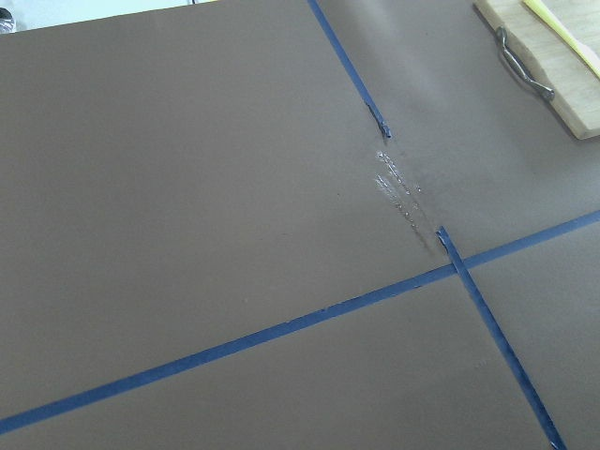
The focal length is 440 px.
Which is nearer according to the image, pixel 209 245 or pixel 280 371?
pixel 280 371

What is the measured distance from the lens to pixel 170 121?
0.437 m

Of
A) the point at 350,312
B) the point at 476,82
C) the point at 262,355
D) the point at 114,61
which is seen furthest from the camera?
the point at 476,82

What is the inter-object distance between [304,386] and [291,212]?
154mm

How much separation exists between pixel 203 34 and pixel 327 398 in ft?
1.337

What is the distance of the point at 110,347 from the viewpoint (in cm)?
33.7

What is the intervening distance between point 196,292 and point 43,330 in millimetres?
118

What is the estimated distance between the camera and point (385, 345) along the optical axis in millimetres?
361

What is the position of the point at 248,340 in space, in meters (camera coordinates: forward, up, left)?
(0.350, -0.091, 0.041)

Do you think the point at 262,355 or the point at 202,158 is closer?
the point at 262,355

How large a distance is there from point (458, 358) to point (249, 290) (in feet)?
0.602

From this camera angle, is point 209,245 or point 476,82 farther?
point 476,82

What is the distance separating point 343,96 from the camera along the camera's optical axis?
477mm

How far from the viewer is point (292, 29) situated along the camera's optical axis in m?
0.515

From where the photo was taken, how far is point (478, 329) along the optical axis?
0.376 metres

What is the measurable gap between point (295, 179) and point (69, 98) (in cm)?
24.1

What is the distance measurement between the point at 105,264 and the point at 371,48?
37.8cm

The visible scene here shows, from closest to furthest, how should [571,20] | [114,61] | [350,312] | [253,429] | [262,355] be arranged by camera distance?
1. [253,429]
2. [262,355]
3. [350,312]
4. [114,61]
5. [571,20]

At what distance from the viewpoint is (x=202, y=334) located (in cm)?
34.9

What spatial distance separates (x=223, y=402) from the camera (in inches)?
12.92

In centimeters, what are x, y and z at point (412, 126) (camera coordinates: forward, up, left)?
(46.9, 10.9, -12.1)

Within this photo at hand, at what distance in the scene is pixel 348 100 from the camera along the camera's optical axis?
47.5cm

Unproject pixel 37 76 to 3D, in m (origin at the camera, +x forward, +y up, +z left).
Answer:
(0.443, 0.154, 0.269)
